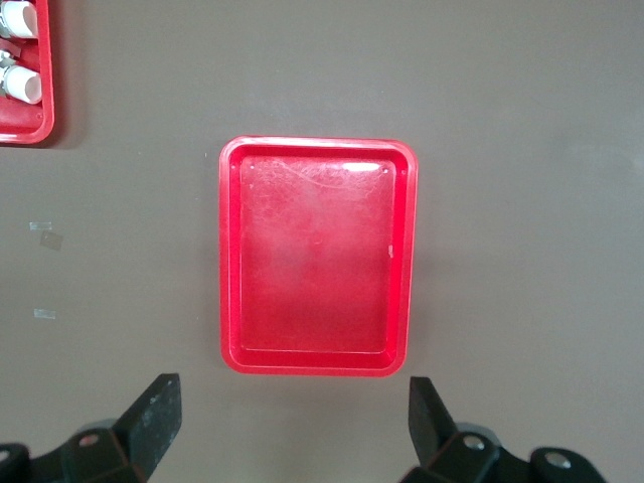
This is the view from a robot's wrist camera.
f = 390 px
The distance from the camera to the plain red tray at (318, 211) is 55.7 centimetres.
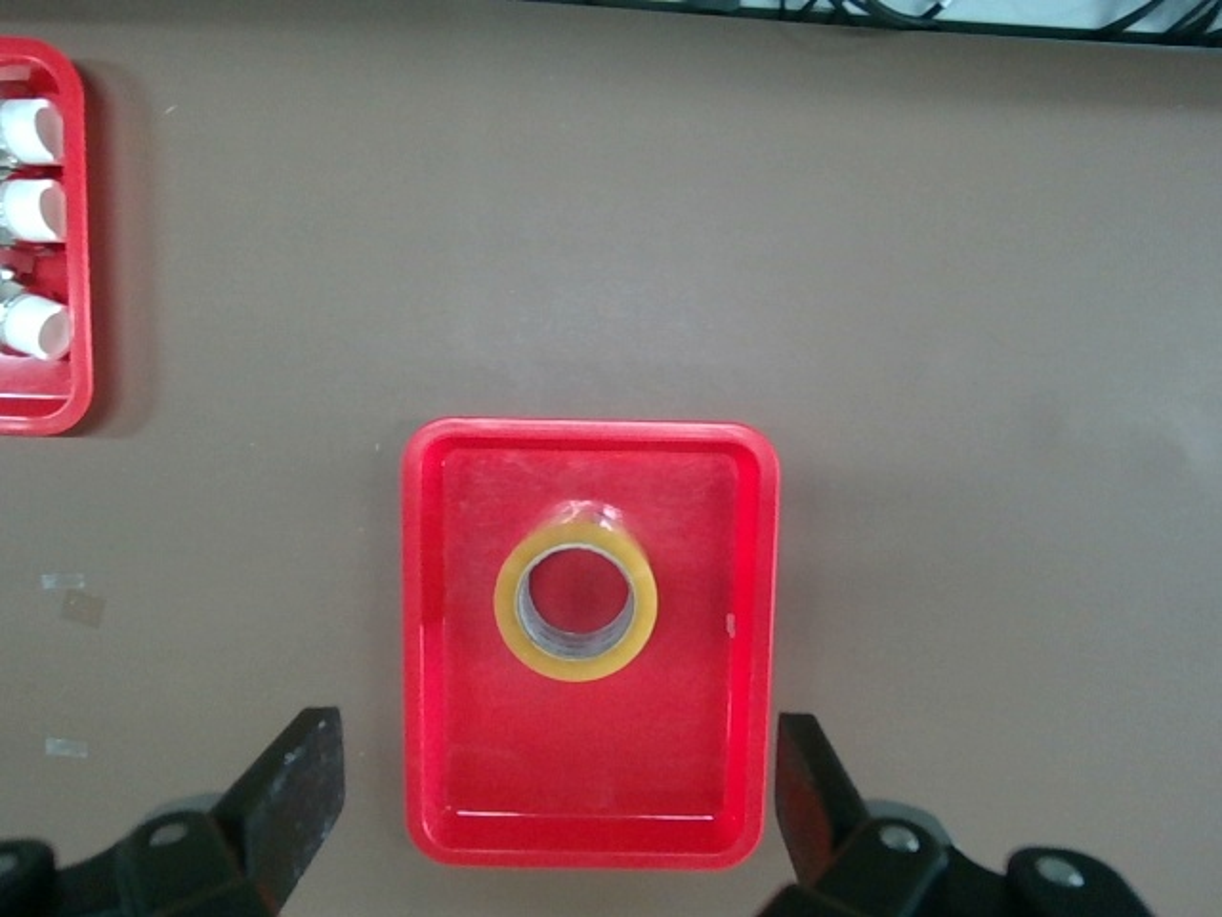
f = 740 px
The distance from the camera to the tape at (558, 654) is 51.7 centimetres.
